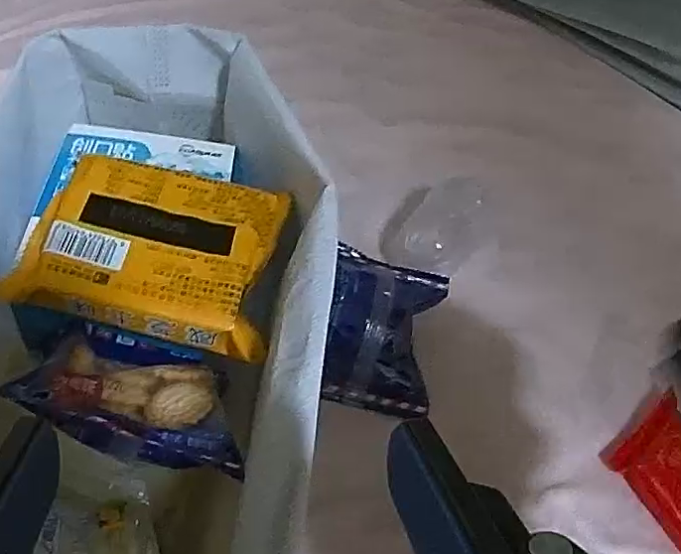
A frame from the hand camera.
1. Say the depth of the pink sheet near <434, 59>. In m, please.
approximately 0.455 m
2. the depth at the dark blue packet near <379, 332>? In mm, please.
approximately 282 mm
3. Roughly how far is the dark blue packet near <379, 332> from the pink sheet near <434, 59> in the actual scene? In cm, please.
approximately 26.6 cm
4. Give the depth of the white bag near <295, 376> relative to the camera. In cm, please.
approximately 18.3 cm
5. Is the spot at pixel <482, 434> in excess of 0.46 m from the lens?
nope
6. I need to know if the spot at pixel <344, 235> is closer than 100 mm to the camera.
nope
